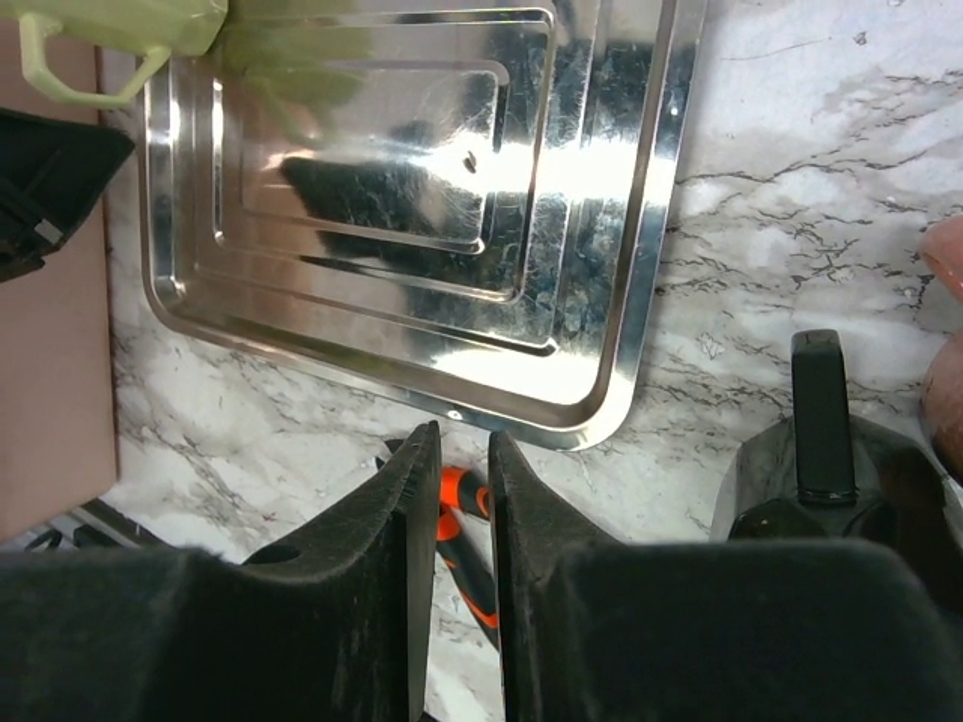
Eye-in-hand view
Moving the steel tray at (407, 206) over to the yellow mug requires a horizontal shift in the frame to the left.
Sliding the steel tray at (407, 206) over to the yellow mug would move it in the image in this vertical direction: up.
